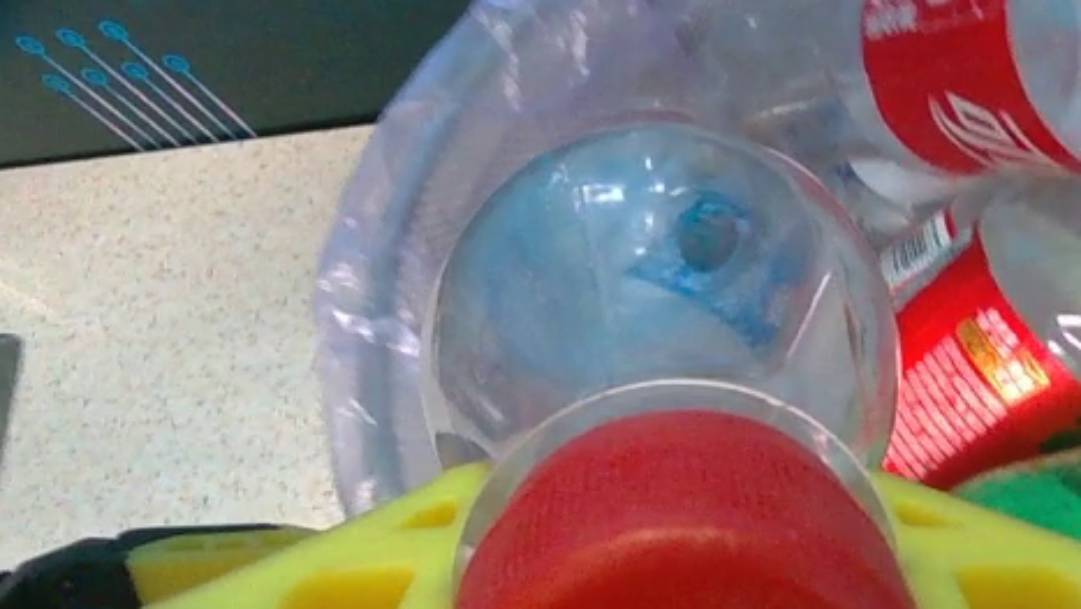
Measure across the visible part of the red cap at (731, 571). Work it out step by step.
Real size ≈ 2.8 cm
Opposite edges: (466, 571), (899, 571)
Apparent size = 899 - 466 = 433 px
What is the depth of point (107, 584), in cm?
21.5
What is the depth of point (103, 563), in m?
0.216
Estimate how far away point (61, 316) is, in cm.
65.3
